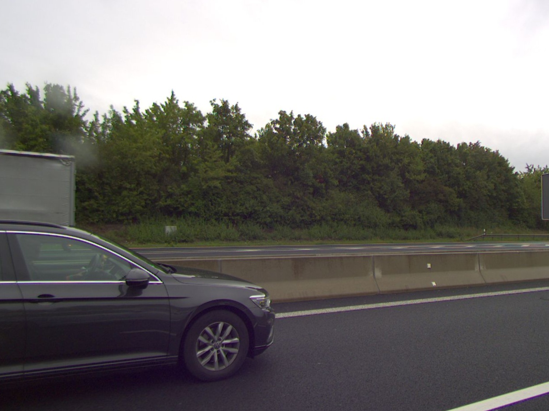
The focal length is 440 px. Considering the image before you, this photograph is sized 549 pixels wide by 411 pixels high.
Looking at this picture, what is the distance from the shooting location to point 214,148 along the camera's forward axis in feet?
117

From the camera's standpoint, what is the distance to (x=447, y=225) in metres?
50.8

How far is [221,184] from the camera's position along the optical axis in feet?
121

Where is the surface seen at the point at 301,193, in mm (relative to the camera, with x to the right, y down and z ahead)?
(2530, -1056, 41090)

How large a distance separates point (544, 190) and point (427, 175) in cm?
3787

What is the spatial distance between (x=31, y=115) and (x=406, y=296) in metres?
31.4

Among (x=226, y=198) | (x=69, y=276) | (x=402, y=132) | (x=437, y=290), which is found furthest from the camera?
(x=402, y=132)

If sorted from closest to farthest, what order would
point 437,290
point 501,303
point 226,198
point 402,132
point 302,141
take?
point 501,303 → point 437,290 → point 226,198 → point 302,141 → point 402,132

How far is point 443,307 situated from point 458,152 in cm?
5918

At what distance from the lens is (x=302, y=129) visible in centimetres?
4273

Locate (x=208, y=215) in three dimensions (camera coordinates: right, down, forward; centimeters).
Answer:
(-529, 77, 3611)

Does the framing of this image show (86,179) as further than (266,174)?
No

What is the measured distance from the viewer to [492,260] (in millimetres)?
11364

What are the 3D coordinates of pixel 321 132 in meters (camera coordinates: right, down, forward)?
(4.83, -7.01, 44.34)

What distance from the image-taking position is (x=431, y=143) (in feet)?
181

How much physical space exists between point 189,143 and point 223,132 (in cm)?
487

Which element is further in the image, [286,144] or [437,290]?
[286,144]

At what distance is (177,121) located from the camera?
122ft

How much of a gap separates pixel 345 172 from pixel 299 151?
27.1ft

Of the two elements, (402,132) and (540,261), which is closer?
(540,261)

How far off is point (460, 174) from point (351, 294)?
51067 mm

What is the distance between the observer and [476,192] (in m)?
56.6

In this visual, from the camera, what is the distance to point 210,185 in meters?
37.0
